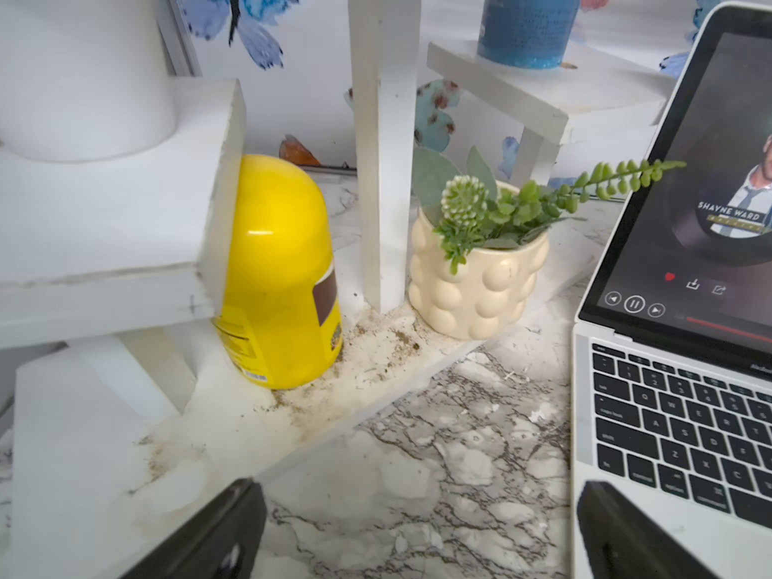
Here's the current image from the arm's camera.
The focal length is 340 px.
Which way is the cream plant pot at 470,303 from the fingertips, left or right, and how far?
right by 1.4 in
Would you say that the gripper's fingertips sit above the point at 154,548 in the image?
yes
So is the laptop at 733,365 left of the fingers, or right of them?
right
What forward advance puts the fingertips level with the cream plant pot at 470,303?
5.6 in
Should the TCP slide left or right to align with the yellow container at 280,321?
left
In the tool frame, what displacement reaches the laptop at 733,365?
right by 9.8 in / down by 2.9 in / forward by 6.2 in
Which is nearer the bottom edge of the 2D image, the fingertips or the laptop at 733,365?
the fingertips
